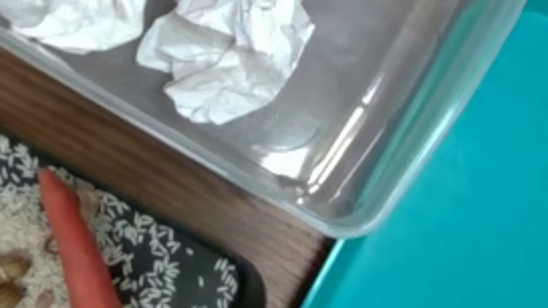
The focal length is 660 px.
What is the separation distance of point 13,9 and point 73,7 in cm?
2.7

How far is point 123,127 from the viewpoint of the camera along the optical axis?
34.9 cm

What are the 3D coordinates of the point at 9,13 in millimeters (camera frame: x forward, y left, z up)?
(284, 119, 63)

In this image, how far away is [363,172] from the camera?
0.357 metres

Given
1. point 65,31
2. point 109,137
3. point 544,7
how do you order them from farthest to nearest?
point 544,7 → point 109,137 → point 65,31

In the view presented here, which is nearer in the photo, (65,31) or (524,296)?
(65,31)

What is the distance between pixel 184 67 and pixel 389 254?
0.153 meters

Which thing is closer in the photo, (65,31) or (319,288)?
(65,31)

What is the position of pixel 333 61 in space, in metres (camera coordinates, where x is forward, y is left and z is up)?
(0.360, -0.031, 0.050)

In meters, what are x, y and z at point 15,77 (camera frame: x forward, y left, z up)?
(0.340, 0.139, 0.041)

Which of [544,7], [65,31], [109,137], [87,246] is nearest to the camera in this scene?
[65,31]

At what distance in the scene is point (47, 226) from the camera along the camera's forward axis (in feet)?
1.113

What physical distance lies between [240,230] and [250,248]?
0.038 feet

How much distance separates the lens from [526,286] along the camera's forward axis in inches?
14.92

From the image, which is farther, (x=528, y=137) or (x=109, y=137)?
(x=528, y=137)

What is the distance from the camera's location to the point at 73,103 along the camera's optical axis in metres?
0.345

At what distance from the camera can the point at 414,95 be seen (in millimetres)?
354

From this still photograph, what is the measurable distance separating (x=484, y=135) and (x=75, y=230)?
0.227 metres

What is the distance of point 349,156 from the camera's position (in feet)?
1.189

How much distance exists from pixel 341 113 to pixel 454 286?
0.116 meters

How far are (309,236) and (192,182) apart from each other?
71 mm

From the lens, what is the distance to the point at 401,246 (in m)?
0.369

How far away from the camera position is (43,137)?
0.343 metres
